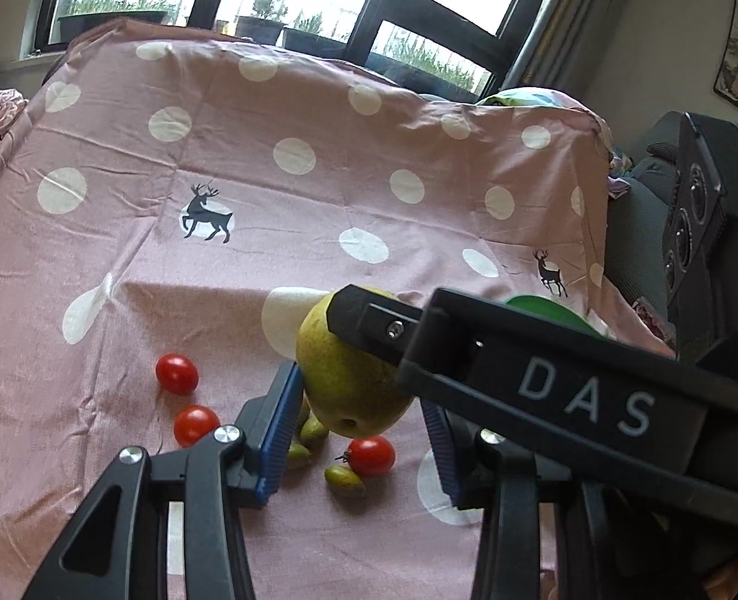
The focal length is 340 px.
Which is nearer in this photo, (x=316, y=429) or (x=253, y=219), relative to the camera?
(x=316, y=429)

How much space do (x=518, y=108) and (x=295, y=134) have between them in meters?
0.517

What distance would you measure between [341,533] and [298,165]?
1.511ft

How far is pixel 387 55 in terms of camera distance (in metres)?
1.064

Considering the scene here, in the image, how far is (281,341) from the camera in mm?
265

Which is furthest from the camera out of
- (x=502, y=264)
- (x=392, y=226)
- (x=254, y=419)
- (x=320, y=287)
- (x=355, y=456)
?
(x=502, y=264)

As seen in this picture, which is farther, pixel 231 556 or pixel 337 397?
pixel 337 397

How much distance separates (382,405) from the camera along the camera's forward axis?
108 millimetres

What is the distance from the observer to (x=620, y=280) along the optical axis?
625mm

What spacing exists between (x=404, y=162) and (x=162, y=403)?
0.528 m

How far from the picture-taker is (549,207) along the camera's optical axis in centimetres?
59.7

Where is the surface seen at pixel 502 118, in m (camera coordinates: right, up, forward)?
(0.298, 0.400, 0.628)

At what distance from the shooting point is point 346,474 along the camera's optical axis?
0.195 meters

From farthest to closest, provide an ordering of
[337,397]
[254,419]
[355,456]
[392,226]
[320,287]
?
[392,226]
[320,287]
[355,456]
[337,397]
[254,419]

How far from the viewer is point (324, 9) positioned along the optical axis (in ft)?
2.855

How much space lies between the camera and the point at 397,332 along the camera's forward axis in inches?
3.48

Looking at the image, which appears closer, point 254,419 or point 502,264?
point 254,419

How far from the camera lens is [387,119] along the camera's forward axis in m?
0.552

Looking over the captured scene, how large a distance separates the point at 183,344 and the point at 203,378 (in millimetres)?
31

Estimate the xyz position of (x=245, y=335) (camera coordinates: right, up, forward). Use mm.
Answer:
(-98, -29, 253)

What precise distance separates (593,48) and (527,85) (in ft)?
1.517

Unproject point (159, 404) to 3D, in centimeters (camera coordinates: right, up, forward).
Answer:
(-14.5, -7.4, 19.3)

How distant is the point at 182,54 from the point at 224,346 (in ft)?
1.653
